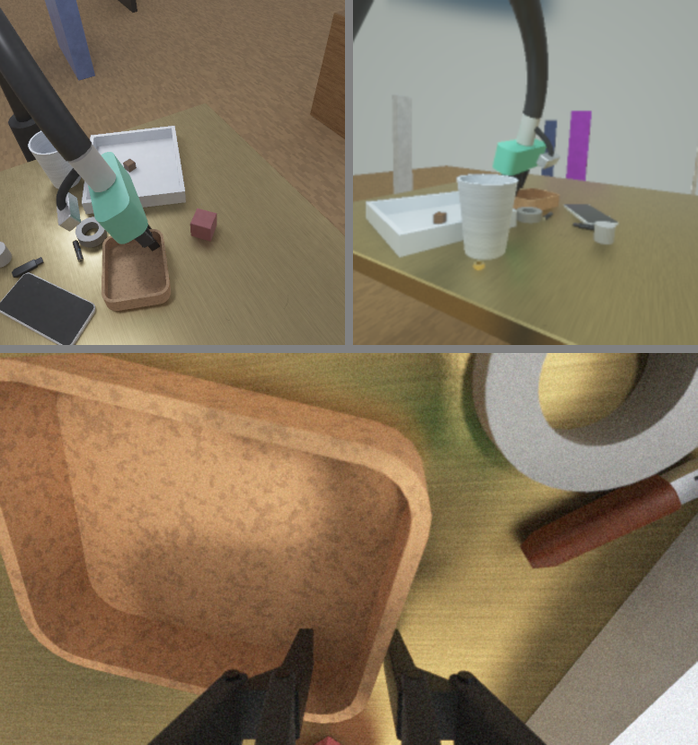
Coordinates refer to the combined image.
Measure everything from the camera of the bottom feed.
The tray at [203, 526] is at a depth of 13.5cm.
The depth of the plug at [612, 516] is 10.6cm.
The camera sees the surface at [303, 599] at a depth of 14.6cm.
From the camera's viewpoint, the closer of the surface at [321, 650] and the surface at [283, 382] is the surface at [283, 382].
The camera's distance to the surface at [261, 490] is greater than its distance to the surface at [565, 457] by 3.2cm.
